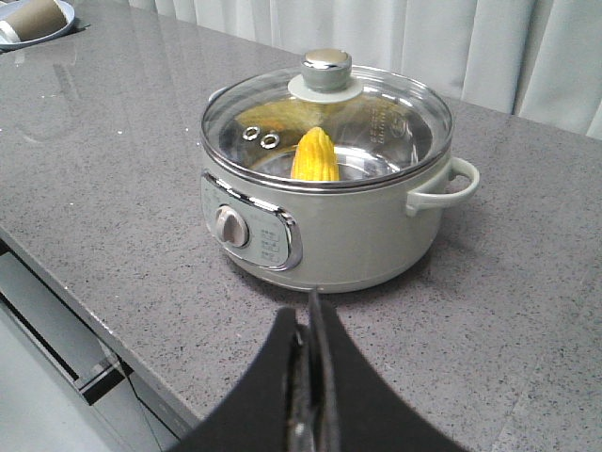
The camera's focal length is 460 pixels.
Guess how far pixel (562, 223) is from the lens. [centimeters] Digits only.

52.4

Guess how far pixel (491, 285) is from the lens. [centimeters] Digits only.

45.3

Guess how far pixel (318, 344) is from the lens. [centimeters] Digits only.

9.4

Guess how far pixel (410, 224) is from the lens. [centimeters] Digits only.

39.6

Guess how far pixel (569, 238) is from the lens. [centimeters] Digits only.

50.4

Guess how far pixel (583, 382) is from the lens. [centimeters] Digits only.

37.1

